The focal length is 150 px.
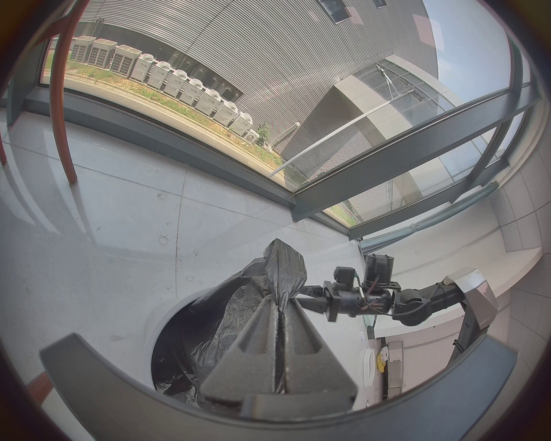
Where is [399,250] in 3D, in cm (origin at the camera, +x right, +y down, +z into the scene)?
(226.0, 54.7, 222.6)

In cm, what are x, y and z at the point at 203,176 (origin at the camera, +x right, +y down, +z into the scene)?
(-27.3, -16.6, 51.2)

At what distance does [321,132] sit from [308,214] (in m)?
0.470

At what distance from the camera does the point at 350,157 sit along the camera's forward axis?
0.717 meters

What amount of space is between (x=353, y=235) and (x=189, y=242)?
6.910 feet

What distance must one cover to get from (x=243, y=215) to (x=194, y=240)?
244 mm

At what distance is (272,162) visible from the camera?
26.44 inches

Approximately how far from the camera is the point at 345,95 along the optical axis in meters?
0.398

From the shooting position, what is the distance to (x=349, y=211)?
4.873ft

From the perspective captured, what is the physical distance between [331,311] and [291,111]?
0.580 metres

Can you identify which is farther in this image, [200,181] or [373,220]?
[373,220]

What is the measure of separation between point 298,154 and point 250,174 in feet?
0.798

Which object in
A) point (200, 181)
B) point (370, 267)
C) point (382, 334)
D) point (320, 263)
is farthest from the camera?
point (382, 334)

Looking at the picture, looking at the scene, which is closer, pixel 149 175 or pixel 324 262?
pixel 149 175

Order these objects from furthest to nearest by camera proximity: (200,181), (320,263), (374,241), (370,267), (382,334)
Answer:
(374,241) → (382,334) → (320,263) → (200,181) → (370,267)

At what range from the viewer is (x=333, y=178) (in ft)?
2.586

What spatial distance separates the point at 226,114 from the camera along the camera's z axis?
1.366ft

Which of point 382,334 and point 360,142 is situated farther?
point 382,334

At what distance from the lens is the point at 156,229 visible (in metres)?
0.335

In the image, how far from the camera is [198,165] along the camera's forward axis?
48.5 cm

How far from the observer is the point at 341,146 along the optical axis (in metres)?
0.635

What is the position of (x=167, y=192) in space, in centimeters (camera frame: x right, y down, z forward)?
(-32.9, -8.5, 38.9)

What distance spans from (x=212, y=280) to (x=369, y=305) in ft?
1.338
